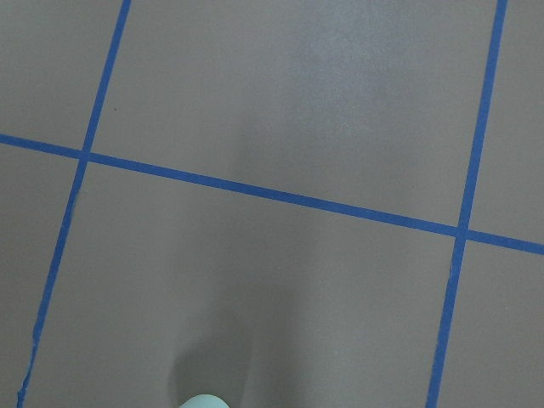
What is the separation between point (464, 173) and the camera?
40.1 centimetres

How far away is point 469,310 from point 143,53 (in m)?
0.441

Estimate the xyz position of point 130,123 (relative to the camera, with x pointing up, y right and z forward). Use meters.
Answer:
(0.087, -0.157, 0.433)

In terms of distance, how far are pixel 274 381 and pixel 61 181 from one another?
1.028 ft

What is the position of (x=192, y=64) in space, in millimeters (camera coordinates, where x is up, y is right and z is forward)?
(154, -88, 435)

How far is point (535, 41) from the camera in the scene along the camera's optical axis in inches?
16.07

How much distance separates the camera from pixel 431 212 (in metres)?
0.399

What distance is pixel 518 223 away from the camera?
0.392 meters

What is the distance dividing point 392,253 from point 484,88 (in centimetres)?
19.8

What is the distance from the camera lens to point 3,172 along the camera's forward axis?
0.439 meters

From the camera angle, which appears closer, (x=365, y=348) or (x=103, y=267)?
(x=365, y=348)

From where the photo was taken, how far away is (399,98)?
41.3 centimetres

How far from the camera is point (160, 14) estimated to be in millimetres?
444

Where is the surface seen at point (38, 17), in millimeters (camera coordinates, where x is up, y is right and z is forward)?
(217, -273, 456)

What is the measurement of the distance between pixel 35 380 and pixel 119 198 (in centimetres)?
21.0

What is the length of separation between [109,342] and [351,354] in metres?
0.251

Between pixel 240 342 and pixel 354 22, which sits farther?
pixel 354 22

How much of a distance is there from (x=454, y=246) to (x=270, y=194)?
193 millimetres

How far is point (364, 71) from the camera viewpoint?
1.375 feet

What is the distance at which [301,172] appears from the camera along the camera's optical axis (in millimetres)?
414

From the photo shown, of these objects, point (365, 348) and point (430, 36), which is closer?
point (365, 348)
